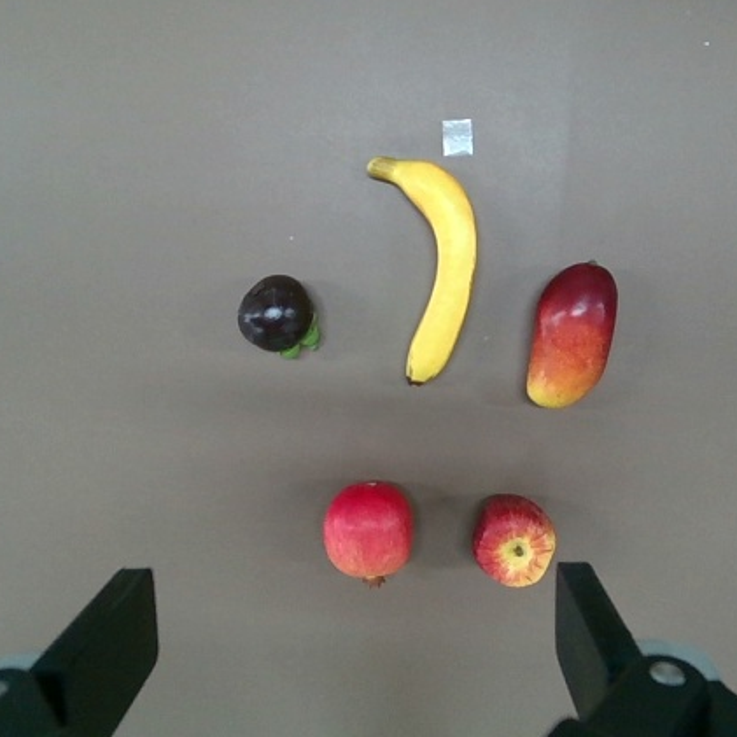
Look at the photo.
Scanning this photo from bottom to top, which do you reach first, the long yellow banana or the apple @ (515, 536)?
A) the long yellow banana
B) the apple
B
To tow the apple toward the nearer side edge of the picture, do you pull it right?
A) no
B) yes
B
